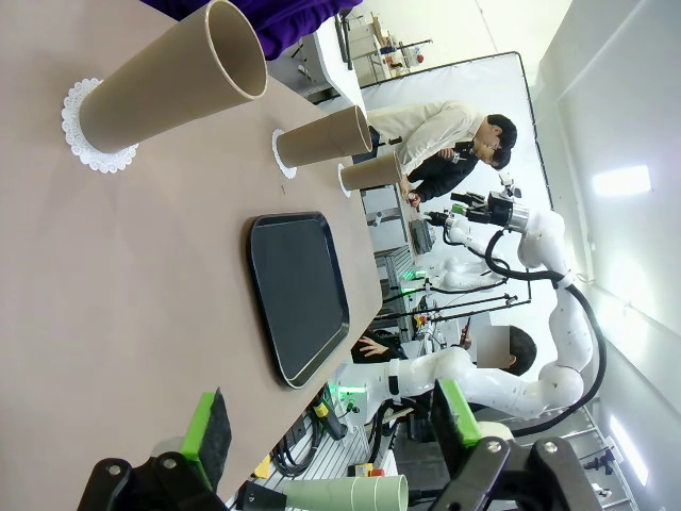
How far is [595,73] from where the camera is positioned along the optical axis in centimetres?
245.8

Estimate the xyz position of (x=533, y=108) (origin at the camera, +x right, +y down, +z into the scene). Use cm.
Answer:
(193.7, -149.6, 326.9)

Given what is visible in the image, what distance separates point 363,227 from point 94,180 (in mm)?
922

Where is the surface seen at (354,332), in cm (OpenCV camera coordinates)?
(4.0, 17.1, 89.1)

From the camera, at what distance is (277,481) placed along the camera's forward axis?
0.693 meters

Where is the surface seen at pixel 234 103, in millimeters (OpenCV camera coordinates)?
(-76, -114, 261)

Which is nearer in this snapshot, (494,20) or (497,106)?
(497,106)

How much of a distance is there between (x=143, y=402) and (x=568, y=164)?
13.128 feet

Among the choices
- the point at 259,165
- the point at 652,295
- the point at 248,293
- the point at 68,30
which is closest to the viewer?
the point at 68,30

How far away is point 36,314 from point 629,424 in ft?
14.262

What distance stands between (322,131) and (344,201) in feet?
1.244

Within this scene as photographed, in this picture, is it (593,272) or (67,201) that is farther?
(593,272)

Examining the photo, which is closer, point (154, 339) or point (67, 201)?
point (67, 201)

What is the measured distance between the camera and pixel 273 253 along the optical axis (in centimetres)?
58.4

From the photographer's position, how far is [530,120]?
3111 millimetres

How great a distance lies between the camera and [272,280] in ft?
1.870

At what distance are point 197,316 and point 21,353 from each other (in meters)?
0.209

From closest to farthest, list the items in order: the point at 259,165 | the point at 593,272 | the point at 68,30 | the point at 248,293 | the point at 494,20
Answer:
1. the point at 68,30
2. the point at 248,293
3. the point at 259,165
4. the point at 593,272
5. the point at 494,20

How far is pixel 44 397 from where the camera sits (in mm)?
203

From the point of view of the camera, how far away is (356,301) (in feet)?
3.124

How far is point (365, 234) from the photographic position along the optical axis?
3.812ft

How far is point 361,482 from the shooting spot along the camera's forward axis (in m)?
0.668

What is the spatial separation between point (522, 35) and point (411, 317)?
11.919 feet
